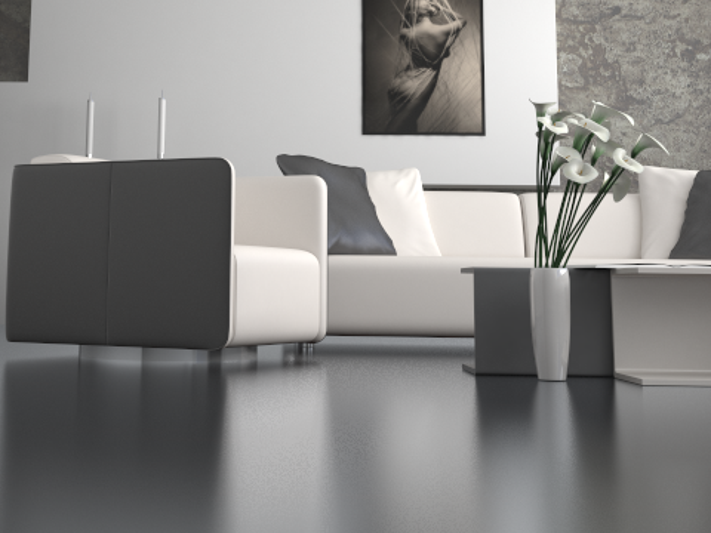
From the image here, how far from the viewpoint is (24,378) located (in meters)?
3.48

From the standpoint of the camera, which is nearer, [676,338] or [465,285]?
[676,338]

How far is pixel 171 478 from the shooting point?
175 centimetres

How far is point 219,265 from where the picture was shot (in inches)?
165

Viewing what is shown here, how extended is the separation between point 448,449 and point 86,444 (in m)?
0.57

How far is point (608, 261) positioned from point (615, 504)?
4007 mm

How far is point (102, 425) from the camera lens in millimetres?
2367

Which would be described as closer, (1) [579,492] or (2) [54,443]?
(1) [579,492]

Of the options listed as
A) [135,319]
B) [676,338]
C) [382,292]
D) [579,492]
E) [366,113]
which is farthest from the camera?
[366,113]

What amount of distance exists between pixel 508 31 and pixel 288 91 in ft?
4.60

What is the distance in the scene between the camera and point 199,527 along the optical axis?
141 centimetres

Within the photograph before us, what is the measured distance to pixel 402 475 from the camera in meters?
1.83

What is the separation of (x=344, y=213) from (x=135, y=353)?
1.56 m

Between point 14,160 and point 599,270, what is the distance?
4.85 meters

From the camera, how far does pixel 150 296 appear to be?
4283 mm

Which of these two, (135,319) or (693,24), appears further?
(693,24)

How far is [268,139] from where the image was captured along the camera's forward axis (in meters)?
7.94

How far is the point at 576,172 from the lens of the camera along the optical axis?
3.62 metres

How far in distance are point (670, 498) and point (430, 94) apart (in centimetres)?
641

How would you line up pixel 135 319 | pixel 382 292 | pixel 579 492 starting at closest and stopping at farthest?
pixel 579 492
pixel 135 319
pixel 382 292

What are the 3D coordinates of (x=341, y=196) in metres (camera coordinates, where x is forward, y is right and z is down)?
(5.76, -0.06, -0.31)

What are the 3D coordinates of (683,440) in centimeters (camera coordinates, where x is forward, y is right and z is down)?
(235, 55, 29)

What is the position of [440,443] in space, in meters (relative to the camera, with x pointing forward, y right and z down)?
(2.22, 0.14, 0.28)
